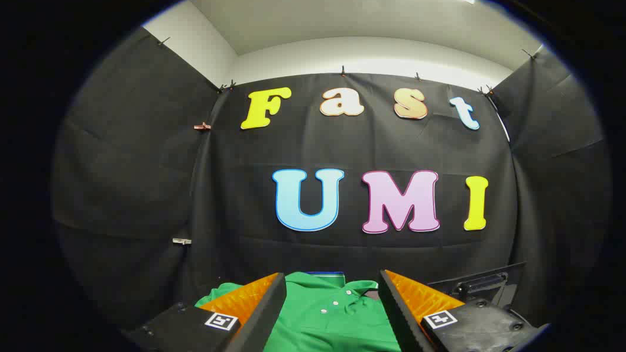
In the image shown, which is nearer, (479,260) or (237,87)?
(479,260)

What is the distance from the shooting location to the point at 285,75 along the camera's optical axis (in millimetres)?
1249

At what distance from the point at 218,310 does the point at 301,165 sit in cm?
94.0

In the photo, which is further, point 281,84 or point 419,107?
point 281,84

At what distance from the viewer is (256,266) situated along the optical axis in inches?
36.24

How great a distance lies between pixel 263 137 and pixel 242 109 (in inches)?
14.42

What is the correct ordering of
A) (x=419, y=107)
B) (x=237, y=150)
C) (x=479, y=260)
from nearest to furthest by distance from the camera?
(x=479, y=260), (x=419, y=107), (x=237, y=150)

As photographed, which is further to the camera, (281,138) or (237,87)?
(237,87)

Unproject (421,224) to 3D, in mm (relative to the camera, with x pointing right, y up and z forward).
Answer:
(502, -251, 776)

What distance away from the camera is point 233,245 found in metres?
0.984

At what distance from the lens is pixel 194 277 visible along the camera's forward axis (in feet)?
3.071

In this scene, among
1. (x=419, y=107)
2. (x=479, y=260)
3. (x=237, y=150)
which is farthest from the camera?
(x=237, y=150)

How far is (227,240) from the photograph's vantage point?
1.001m

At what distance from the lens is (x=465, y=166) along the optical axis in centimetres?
78.7

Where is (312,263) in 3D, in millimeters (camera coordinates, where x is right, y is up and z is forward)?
(-12, -485, 851)

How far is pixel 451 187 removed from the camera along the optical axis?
78.2 centimetres

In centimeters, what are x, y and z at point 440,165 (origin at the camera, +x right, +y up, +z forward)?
(63.3, 8.0, 82.6)

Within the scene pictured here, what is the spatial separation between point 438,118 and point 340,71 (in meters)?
0.732

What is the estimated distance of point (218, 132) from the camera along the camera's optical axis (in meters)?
1.228

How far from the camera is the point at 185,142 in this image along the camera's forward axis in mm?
1085

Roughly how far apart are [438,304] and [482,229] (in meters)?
1.032

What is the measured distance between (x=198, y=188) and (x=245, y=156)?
1.299 feet

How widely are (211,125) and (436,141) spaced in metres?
1.474
